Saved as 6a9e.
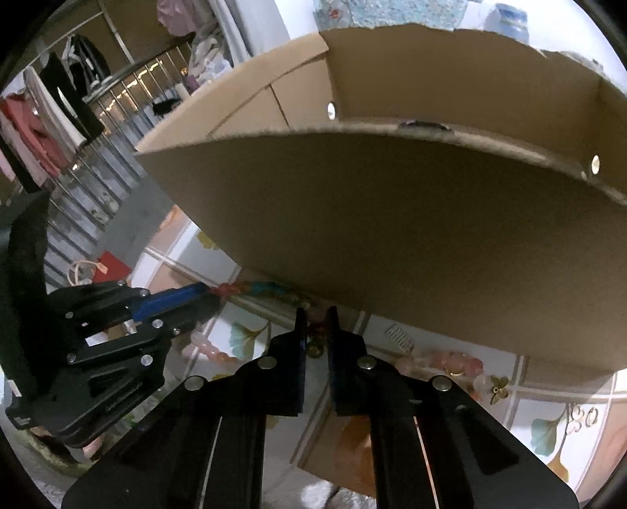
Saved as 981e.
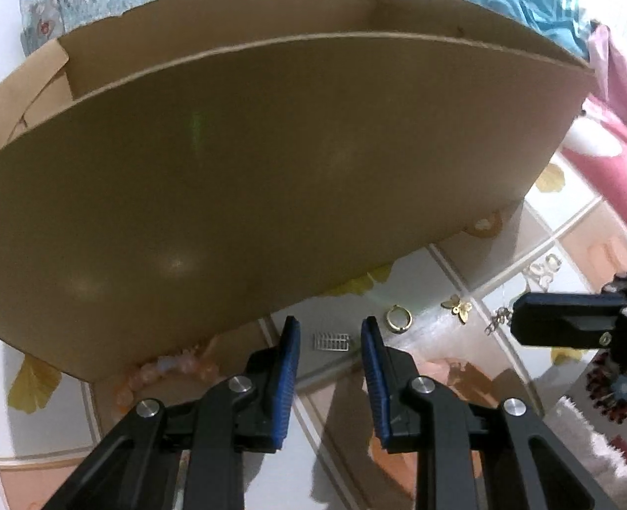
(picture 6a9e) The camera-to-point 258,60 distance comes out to five inches.
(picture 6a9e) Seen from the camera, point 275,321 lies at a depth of five inches.
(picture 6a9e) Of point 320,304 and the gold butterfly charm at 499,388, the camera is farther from point 320,304.
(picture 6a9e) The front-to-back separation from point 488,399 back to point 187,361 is two inches.
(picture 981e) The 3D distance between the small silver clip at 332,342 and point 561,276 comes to six inches.
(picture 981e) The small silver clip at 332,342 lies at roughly five inches from the camera.
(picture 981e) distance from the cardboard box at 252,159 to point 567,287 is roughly eight inches
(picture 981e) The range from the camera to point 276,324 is five inches.
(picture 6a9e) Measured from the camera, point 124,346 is four inches away.
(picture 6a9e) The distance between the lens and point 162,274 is seven inches.
